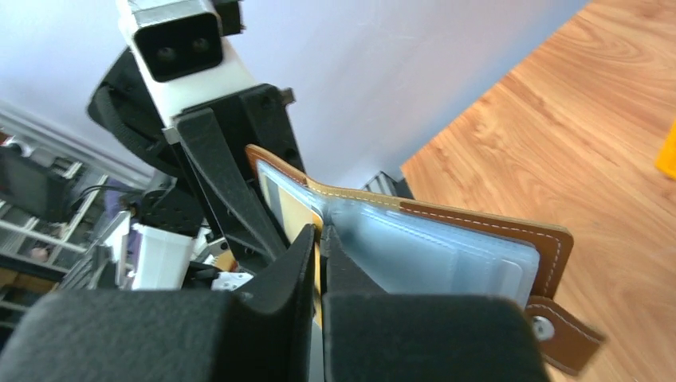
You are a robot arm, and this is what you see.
Straight-line range from the fingertips to the card holder @ x=571, y=342: 10 cm.
